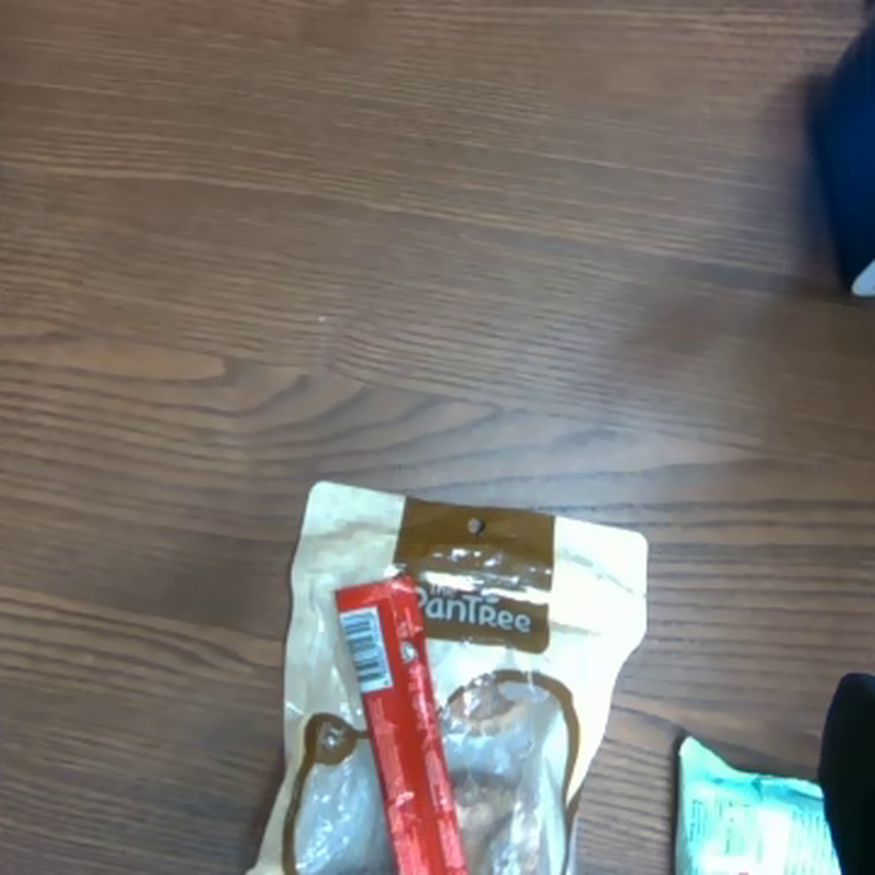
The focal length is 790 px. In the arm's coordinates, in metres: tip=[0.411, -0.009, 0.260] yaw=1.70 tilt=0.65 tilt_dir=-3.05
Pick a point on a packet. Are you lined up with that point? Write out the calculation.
Packet: at (531, 579)
Going straight down, the gripper lands at: (376, 634)
Error right in the image ≈ 0.066 m
Error up in the image ≈ 0.023 m
Image right, in the arm's axes = (cos(yaw), sin(yaw)) = (cos(1.70), sin(1.70)) = (-0.129, 0.992)
Image up, in the arm's axes = (-sin(yaw), cos(yaw)) = (-0.992, -0.129)
Move = error right × image right + error up × image up = 0.066 × (-0.129, 0.992) + 0.023 × (-0.992, -0.129) = (-0.031, 0.063) m
Target = tip + move = (0.411, -0.009) + (-0.031, 0.063) = (0.380, 0.054) m
Length of the move = √((-0.031)² + 0.063²) = 0.070 m
Lined up (within 0.02 m)? 0.070 ≥ 0.02, so no
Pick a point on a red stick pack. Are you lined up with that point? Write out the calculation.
Red stick pack: at (380, 606)
Going straight down, the gripper lands at: (376, 634)
Error right in the image ≈ 0.001 m
Error up in the image ≈ 0.011 m
Image right, in the arm's axes = (cos(yaw), sin(yaw)) = (cos(1.70), sin(1.70)) = (-0.129, 0.992)
Image up, in the arm's axes = (-sin(yaw), cos(yaw)) = (-0.992, -0.129)
Move = error right × image right + error up × image up = 0.001 × (-0.129, 0.992) + 0.011 × (-0.992, -0.129) = (-0.011, 0.000) m
Target = tip + move = (0.411, -0.009) + (-0.011, 0.000) = (0.400, -0.009) m
Length of the move = √((-0.011)² + 0.000²) = 0.011 m
Lined up (within 0.02 m)? 0.011 < 0.02, so yes
